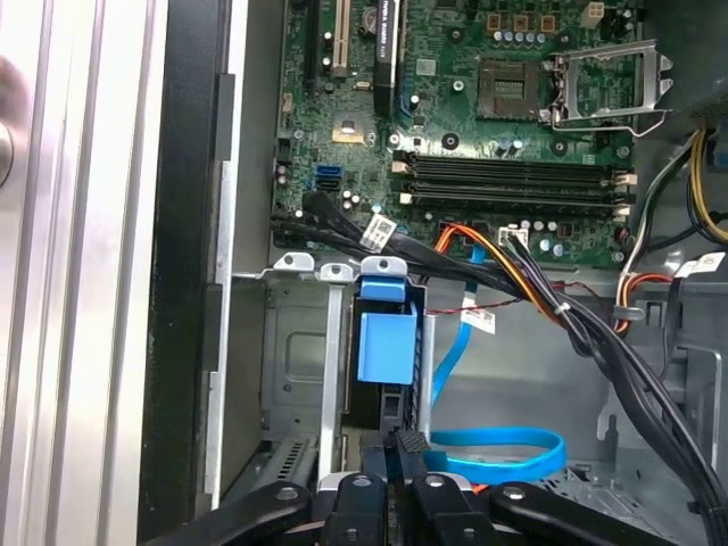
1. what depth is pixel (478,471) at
~171 millimetres
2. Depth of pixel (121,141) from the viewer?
~339 millimetres
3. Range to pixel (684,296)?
~245 millimetres
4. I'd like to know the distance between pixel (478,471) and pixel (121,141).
~333 millimetres
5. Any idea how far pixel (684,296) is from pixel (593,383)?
~104 millimetres
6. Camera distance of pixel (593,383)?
~325 millimetres
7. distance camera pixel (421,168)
~302 millimetres
